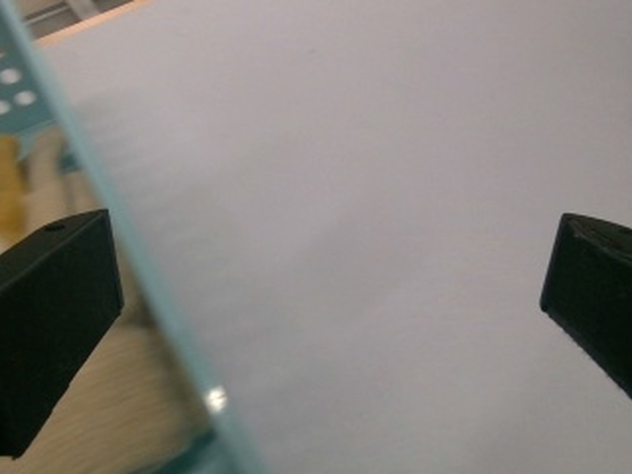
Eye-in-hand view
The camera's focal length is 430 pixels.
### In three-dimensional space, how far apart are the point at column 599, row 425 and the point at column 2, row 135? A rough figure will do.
336 millimeters

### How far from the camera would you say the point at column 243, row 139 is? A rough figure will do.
271 millimeters

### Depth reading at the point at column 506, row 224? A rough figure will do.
246 millimeters

